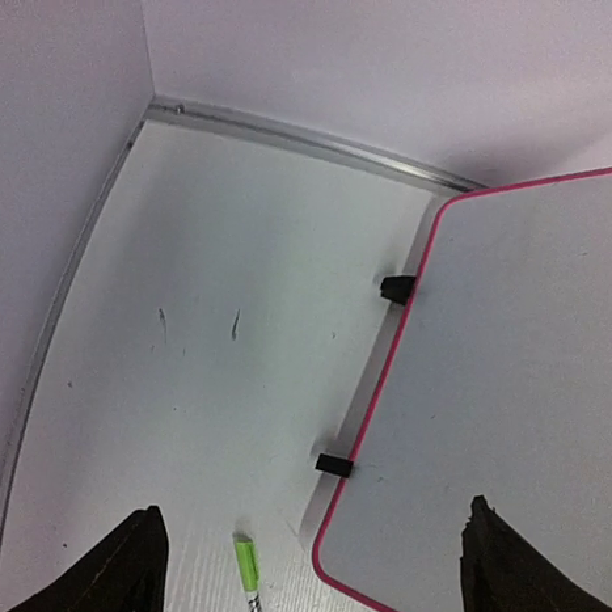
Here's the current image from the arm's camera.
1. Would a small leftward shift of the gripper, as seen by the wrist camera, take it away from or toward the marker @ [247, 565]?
toward
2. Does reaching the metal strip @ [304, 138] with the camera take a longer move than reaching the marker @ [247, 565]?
yes
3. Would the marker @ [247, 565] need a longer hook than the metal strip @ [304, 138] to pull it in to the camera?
no
